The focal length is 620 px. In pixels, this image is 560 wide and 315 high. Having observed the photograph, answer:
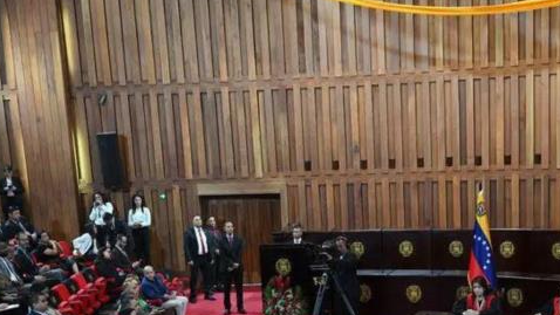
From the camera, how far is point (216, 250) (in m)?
9.86

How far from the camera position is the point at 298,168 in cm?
1120

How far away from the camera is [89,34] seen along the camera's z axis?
38.0ft

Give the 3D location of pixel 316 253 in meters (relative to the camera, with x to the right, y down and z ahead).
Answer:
(0.48, 1.24, 7.85)

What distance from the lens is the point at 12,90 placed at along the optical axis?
37.7 ft

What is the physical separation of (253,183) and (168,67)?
2.58 meters

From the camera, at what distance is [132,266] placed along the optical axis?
955cm

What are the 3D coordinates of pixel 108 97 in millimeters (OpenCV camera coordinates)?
(-3091, -1062, 11632)

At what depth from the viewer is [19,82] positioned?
11.4 metres

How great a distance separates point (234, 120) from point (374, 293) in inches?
180

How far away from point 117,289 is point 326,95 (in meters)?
4.82

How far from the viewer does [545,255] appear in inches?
293

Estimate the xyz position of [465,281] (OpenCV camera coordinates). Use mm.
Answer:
(2429, 1622, 7798)

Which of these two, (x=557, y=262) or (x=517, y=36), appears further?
(x=517, y=36)

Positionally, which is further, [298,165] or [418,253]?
[298,165]

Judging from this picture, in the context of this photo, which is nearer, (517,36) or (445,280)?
(445,280)

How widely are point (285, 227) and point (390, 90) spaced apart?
3069mm

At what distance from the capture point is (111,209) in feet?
35.9

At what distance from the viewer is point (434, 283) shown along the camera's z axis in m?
7.94

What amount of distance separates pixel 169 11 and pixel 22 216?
4.50 m

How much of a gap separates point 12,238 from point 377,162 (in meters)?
6.01
